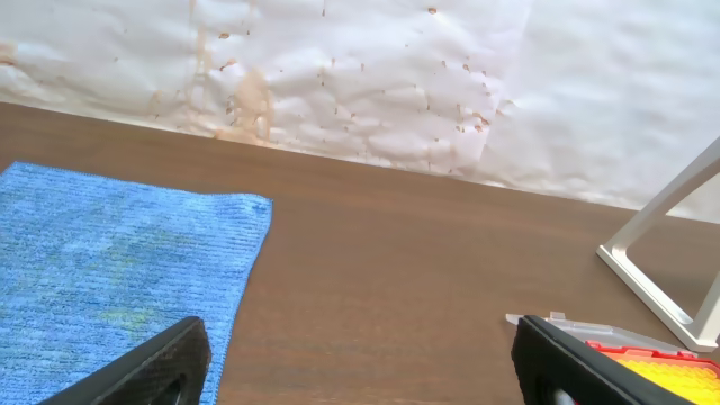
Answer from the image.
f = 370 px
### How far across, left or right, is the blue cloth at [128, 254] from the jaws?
left: 217 mm

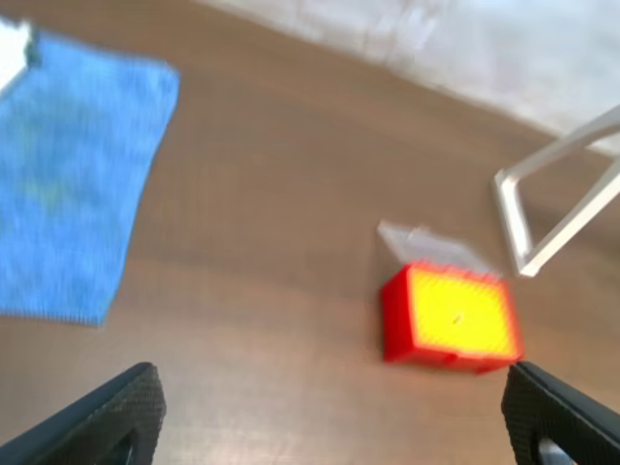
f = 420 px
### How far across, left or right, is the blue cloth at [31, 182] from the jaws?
left: 270 mm

